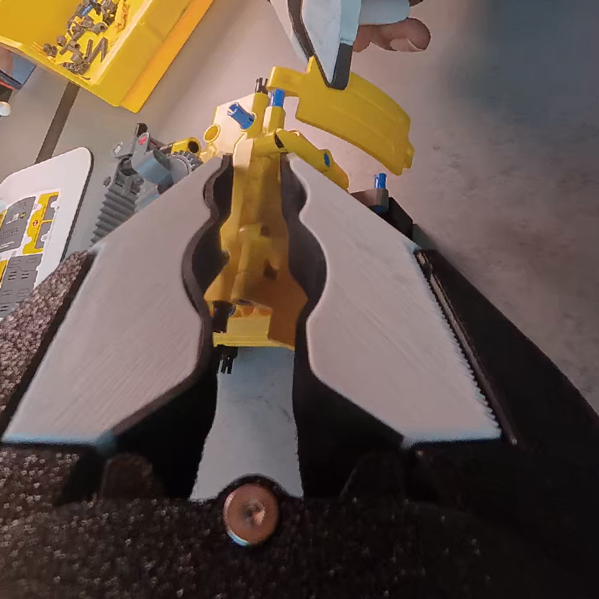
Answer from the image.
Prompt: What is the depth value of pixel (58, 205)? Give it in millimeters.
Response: 387 millimeters.

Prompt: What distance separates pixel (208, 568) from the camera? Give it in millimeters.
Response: 53 millimeters.

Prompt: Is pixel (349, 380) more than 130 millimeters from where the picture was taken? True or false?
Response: False.

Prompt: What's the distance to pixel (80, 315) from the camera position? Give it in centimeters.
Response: 8.1 centimeters.

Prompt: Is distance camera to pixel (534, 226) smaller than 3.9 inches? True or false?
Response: False.

